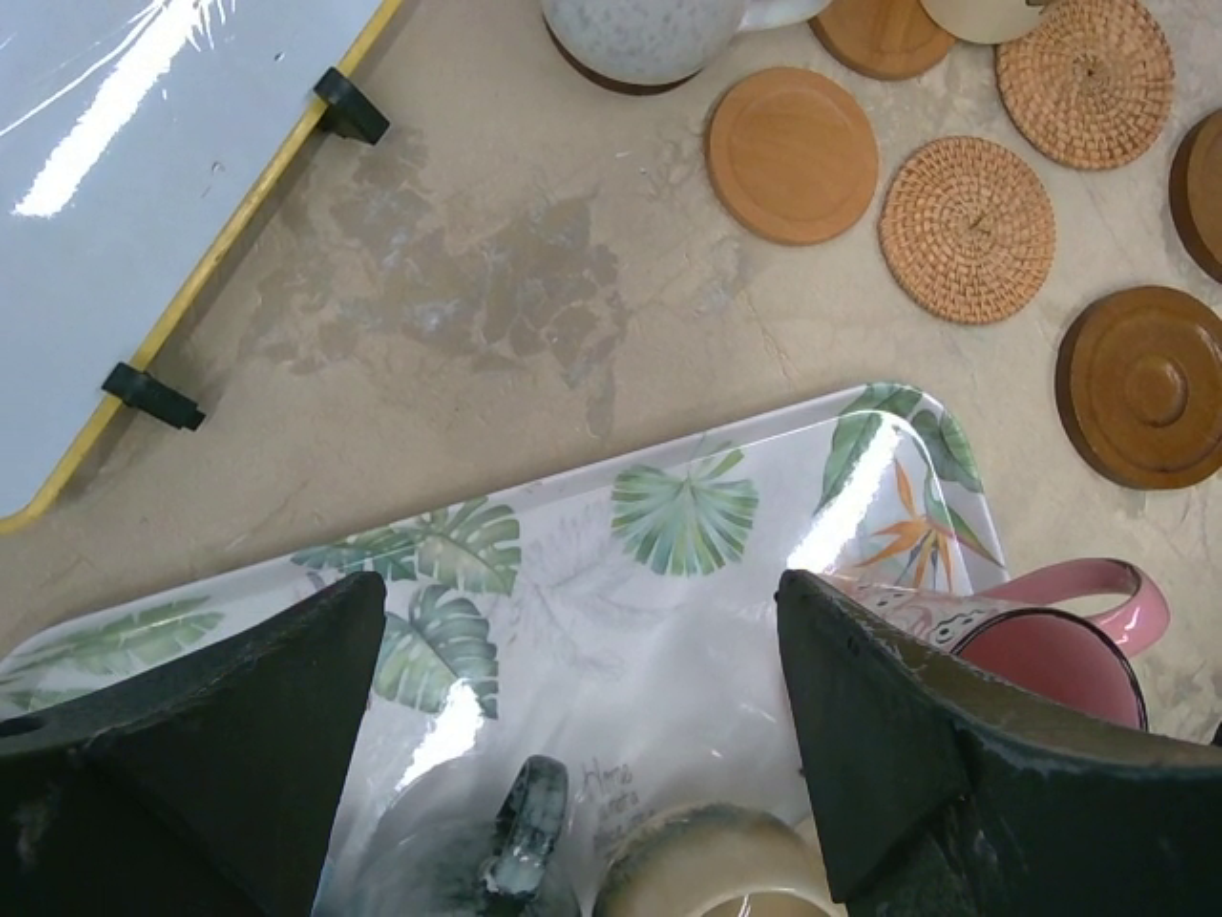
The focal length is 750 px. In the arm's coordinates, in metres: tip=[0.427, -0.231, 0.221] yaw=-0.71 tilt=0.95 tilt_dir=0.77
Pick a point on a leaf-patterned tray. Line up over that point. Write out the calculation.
Leaf-patterned tray: pixel (579, 616)
Spot straight below the gripper: (544, 566)
Gap right in the image ≈ 0.016 m
Gap up in the image ≈ -0.022 m
Image right, in the arm's axes = (cos(yaw), sin(yaw)) = (cos(-0.71), sin(-0.71)) = (0.758, -0.652)
Image up, in the arm's axes = (-sin(yaw), cos(yaw)) = (0.652, 0.758)
Move = gap right · image right + gap up · image up = 0.016 · (0.758, -0.652) + (-0.022) · (0.652, 0.758) = (-0.002, -0.027) m
Goal = tip + move = (0.427, -0.231) + (-0.002, -0.027) = (0.425, -0.258) m
Length of the move = √((-0.002)² + (-0.027)²) = 0.027 m
Lined up before the move (within 0.02 m)? 0.027 ≥ 0.02, so no
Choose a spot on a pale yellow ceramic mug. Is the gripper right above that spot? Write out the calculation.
Pale yellow ceramic mug: pixel (701, 860)
Spot straight below the gripper: (544, 566)
Gap right in the image ≈ 0.055 m
Gap up in the image ≈ -0.104 m
Image right, in the arm's axes = (cos(yaw), sin(yaw)) = (cos(-0.71), sin(-0.71)) = (0.758, -0.652)
Image up, in the arm's axes = (-sin(yaw), cos(yaw)) = (0.652, 0.758)
Move = gap right · image right + gap up · image up = 0.055 · (0.758, -0.652) + (-0.104) · (0.652, 0.758) = (-0.026, -0.115) m
Goal = tip + move = (0.427, -0.231) + (-0.026, -0.115) = (0.401, -0.346) m
Length of the move = √((-0.026)² + (-0.115)²) = 0.118 m
Lined up (within 0.02 m)? 0.118 ≥ 0.02, so no
